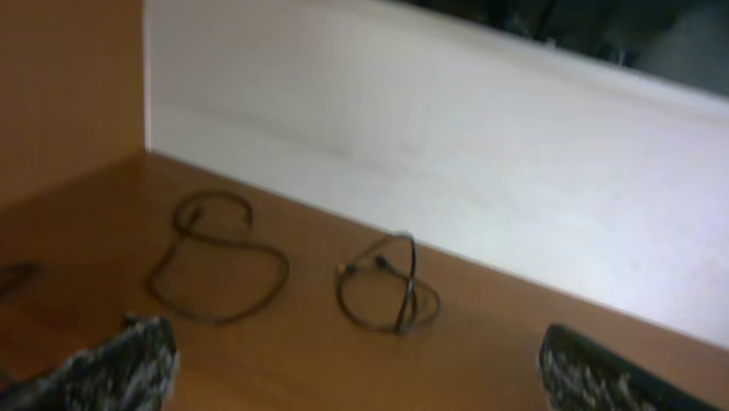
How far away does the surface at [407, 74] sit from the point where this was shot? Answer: 632mm
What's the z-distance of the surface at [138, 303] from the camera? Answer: 448mm
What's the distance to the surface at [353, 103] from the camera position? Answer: 671mm
